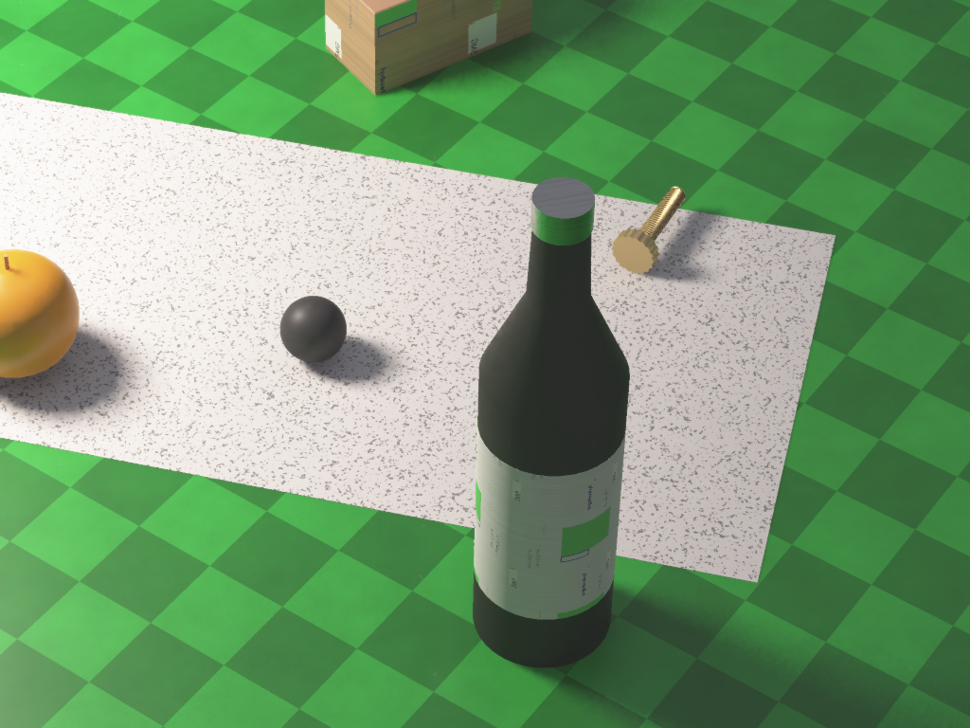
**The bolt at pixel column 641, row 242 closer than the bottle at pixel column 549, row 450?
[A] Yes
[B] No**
[B] No

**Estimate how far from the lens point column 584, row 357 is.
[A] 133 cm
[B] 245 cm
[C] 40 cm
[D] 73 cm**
[A] 133 cm

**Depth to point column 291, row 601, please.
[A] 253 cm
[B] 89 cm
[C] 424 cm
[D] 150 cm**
[D] 150 cm

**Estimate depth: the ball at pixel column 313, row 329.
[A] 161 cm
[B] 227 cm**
[A] 161 cm

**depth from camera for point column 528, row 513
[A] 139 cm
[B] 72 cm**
[A] 139 cm

